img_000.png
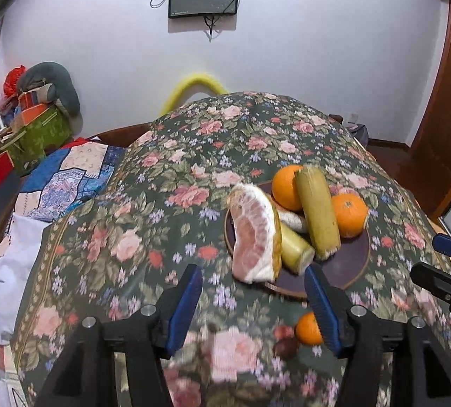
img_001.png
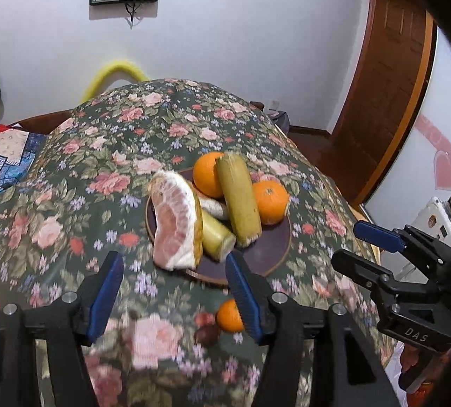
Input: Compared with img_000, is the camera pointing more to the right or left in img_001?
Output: Right
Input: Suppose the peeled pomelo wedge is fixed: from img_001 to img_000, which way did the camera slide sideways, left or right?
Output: Left
